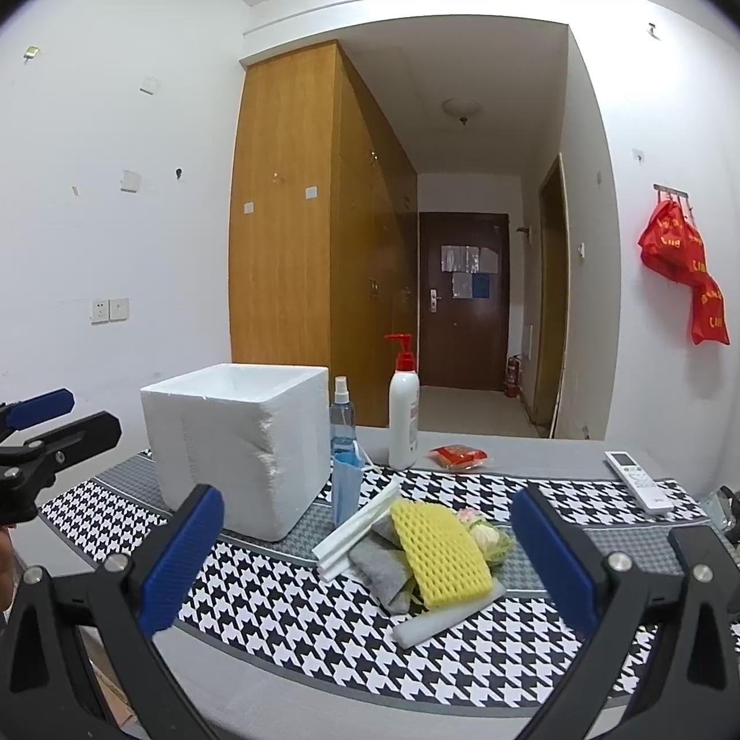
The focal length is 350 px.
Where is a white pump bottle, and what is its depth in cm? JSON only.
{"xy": [403, 416], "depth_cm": 49.4}
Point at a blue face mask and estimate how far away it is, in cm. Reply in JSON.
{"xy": [346, 490], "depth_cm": 34.3}
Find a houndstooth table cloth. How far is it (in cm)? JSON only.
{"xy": [309, 632], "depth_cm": 22.7}
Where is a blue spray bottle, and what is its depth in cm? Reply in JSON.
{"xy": [344, 416], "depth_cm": 55.8}
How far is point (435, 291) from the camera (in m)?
3.806
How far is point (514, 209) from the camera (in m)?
3.308
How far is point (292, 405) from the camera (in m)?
0.358
